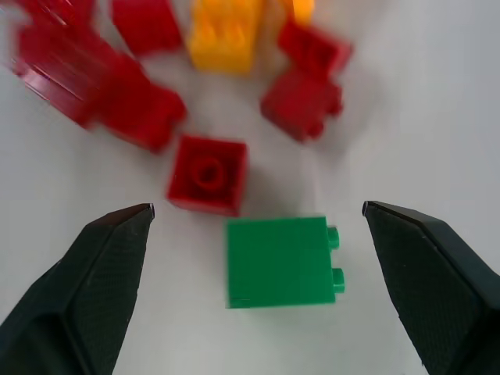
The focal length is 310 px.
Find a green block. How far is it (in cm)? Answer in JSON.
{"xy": [278, 258], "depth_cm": 10.9}
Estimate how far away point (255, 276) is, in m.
0.11
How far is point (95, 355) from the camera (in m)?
0.06
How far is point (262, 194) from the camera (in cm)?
14.7
